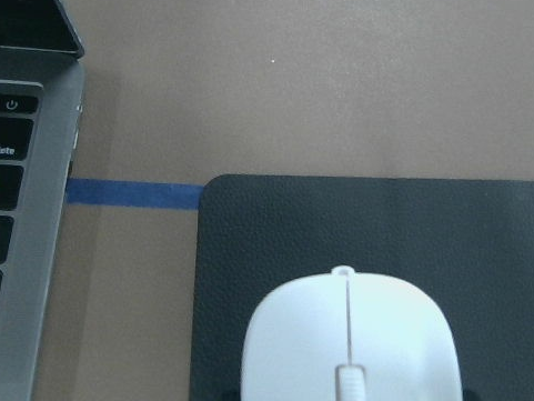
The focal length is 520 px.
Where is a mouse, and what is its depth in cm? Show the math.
Position in the image: (340, 334)
Edges: (247, 333), (451, 333)
Span in pixels = 451 − 247 = 204 px
Actual span ≈ 5.4 cm
Distance from the camera = focal length × actual span ÷ span in pixels = 520 × 5.4 ÷ 204 = 13.8 cm
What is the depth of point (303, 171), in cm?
21.0
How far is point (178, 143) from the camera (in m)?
0.207
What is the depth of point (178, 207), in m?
0.198
